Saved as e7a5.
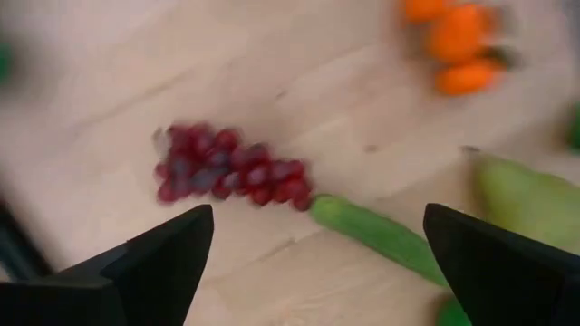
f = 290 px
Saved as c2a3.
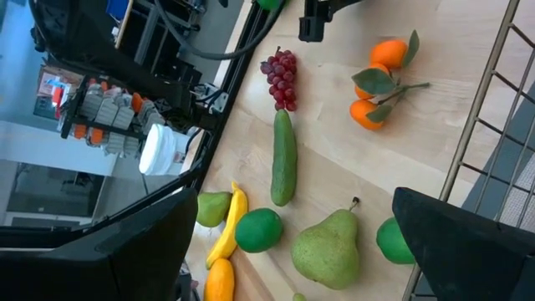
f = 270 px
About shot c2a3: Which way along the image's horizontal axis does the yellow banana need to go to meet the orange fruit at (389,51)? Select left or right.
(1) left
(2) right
(2)
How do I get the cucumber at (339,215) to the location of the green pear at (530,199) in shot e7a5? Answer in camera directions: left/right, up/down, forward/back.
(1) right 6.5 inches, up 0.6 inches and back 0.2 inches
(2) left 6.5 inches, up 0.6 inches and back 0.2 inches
(1)
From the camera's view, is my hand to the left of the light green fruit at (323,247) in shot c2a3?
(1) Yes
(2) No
(1)
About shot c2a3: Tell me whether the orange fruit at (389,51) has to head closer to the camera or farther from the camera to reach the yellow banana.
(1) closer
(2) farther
(2)
